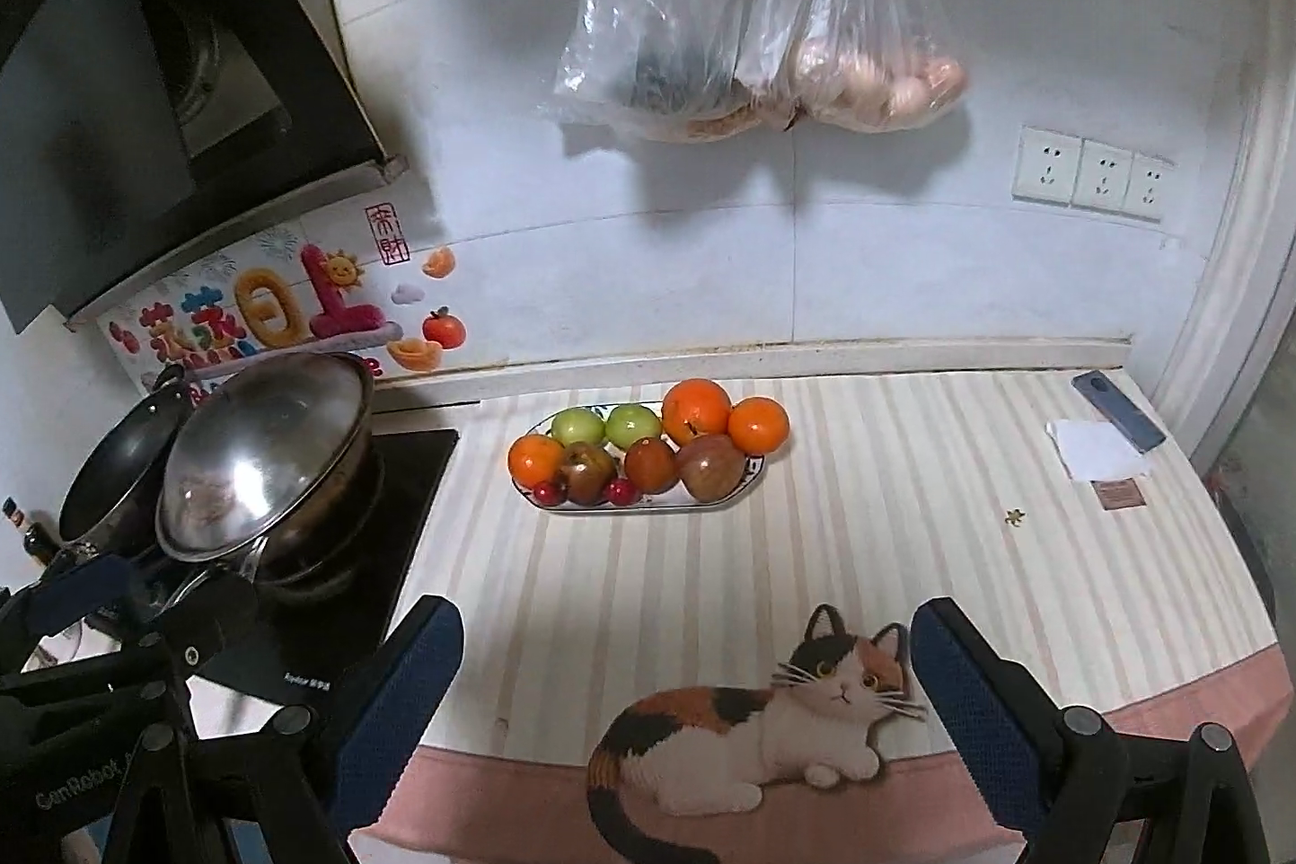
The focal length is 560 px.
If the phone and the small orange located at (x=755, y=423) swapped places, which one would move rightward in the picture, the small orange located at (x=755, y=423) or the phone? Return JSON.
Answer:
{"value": "the small orange"}
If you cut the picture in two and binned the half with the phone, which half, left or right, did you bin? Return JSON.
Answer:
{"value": "right"}
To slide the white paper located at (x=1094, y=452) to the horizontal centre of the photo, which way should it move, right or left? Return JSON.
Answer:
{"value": "left"}
